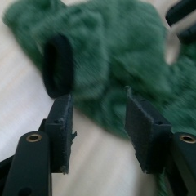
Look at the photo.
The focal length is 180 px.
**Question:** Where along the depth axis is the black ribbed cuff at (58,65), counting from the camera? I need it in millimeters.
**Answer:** Roughly 154 mm.

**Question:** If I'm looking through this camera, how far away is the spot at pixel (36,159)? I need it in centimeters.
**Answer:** Looks like 5.8 cm.

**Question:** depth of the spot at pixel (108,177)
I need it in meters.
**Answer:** 0.158 m or so.

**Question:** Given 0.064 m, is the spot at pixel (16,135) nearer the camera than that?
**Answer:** no

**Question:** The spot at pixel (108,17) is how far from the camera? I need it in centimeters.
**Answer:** Roughly 16.3 cm from the viewpoint.

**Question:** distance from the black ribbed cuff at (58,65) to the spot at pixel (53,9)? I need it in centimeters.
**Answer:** approx 8.1 cm

